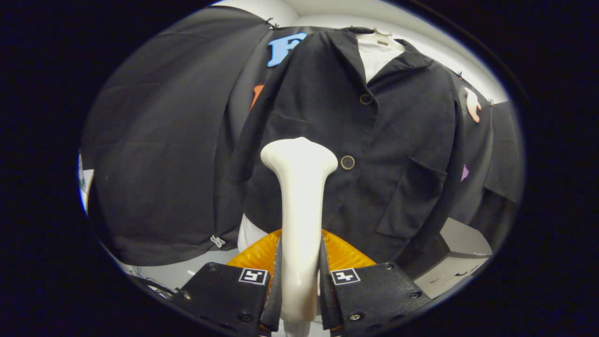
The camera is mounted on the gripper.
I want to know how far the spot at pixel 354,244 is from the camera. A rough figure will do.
Roughly 0.22 metres.
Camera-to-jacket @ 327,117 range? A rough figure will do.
About 0.22 metres.
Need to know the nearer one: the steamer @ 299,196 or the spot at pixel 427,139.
The closer one is the steamer @ 299,196.
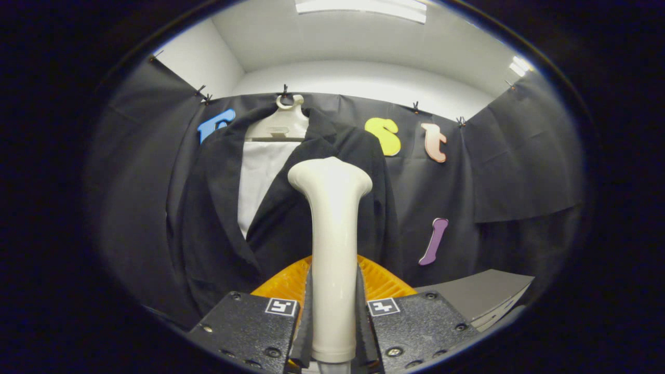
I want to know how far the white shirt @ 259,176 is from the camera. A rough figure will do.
Roughly 0.26 metres.
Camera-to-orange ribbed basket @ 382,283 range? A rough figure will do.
About 0.09 metres.
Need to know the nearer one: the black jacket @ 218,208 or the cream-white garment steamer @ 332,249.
The closer one is the cream-white garment steamer.
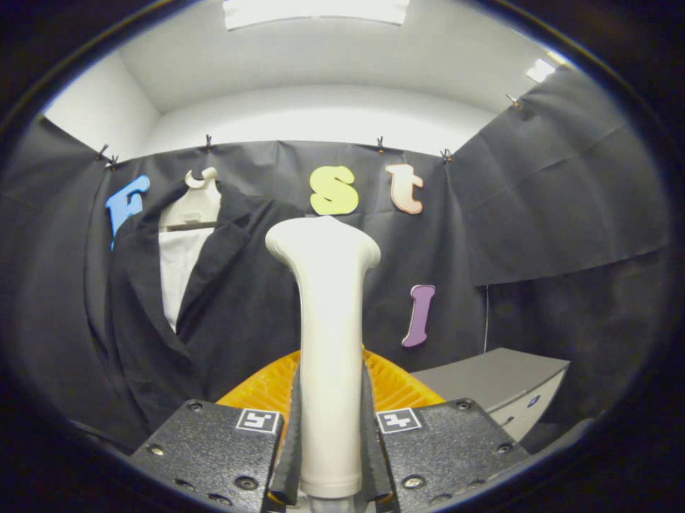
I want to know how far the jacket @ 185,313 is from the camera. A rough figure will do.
Roughly 0.28 metres.
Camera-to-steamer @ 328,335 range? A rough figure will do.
About 0.11 metres.
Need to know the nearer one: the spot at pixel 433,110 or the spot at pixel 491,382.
The closer one is the spot at pixel 491,382.
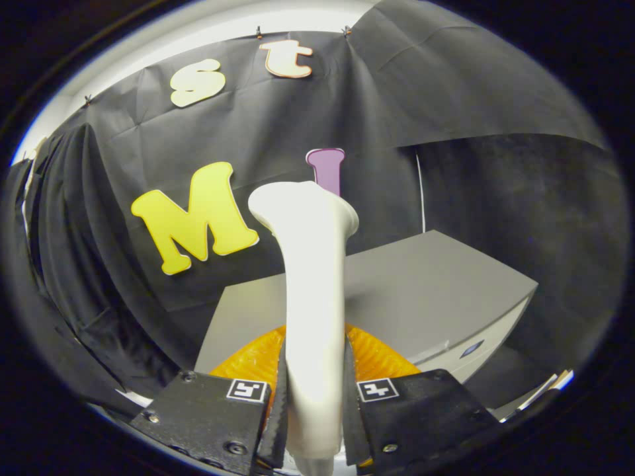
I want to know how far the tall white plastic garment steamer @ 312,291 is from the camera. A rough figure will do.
Roughly 0.12 metres.
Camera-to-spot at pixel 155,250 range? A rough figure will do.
About 0.54 metres.
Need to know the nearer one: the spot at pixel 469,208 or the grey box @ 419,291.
The closer one is the grey box @ 419,291.
